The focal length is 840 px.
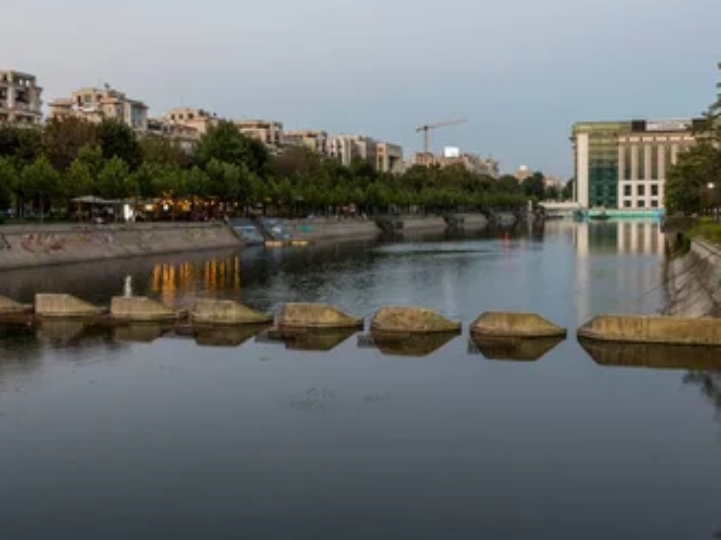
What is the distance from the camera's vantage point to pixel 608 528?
1413cm

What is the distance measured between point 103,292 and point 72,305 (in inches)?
578

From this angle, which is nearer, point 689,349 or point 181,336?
point 689,349

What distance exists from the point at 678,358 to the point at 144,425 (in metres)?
18.1

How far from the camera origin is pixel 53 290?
56777 mm

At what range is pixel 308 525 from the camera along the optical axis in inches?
582

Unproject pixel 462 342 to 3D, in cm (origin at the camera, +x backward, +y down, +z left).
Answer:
(-3404, 295, -419)

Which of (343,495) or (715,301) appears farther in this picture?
(715,301)

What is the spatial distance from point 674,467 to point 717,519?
10.3ft

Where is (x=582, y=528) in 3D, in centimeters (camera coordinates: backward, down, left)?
(-1418, 437, -378)

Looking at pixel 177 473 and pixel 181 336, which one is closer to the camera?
pixel 177 473

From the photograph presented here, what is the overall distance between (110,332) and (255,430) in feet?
62.3

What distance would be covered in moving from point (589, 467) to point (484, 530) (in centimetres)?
427

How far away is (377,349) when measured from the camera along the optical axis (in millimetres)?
32970

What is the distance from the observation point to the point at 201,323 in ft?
128

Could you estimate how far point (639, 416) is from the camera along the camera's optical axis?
21.6 metres

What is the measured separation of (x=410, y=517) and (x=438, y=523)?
1.95 ft

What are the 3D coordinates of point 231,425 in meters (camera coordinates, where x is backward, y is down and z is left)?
(-22.04, 3.96, 3.23)

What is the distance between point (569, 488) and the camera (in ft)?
53.2

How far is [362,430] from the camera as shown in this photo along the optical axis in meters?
21.2

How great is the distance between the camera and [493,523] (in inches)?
573

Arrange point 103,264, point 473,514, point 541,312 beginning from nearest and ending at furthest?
point 473,514
point 541,312
point 103,264

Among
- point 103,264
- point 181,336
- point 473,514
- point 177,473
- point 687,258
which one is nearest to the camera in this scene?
point 473,514
